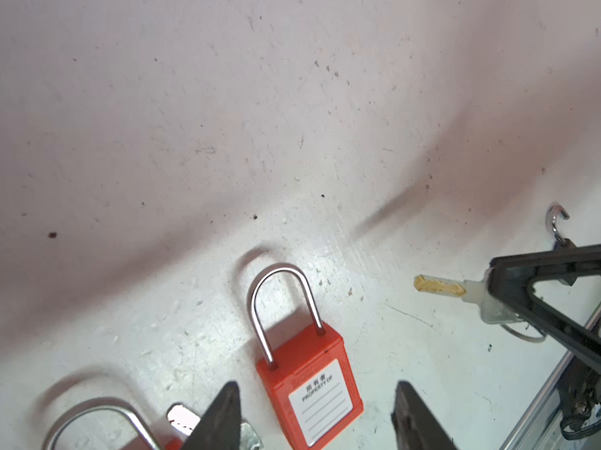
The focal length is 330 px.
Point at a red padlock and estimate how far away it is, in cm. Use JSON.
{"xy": [305, 373], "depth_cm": 14.7}
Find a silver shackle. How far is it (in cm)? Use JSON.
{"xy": [275, 267], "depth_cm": 14.3}
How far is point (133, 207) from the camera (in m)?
0.123
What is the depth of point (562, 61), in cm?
25.9
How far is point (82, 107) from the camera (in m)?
0.112
